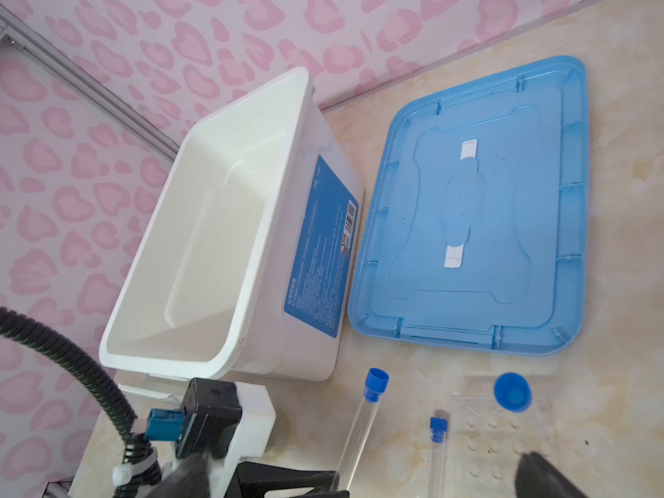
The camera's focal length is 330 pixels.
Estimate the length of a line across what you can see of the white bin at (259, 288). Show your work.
Physical span ≈ 25.9 cm
Edges: (155, 208), (349, 243)
Span in pixels = sqrt((349 - 155)^2 + (243 - 208)^2) = 197 px
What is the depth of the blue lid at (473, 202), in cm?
38.6
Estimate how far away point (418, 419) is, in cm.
33.6
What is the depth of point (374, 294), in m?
0.413
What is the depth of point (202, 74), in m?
0.660
